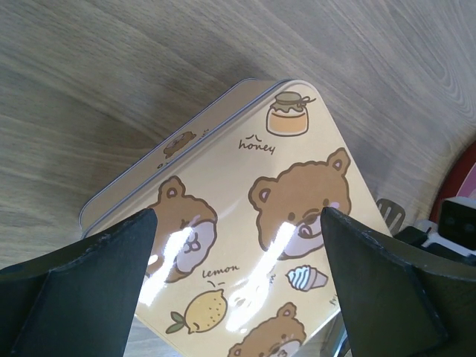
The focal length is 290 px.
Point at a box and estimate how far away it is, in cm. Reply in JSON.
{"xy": [239, 186], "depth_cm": 17.7}
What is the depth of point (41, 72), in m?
0.164
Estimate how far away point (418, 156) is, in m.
0.400
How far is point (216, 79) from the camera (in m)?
0.218
